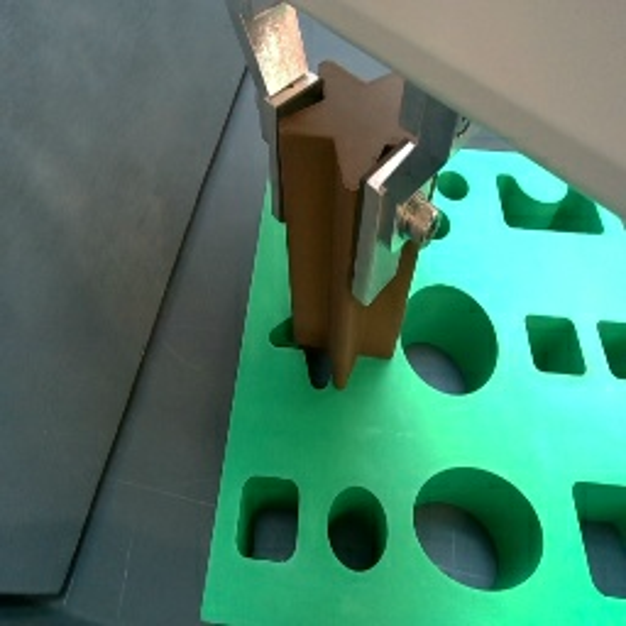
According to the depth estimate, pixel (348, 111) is 131 millimeters from the camera.
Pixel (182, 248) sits 303 millimeters from the camera.
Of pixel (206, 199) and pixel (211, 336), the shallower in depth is pixel (211, 336).
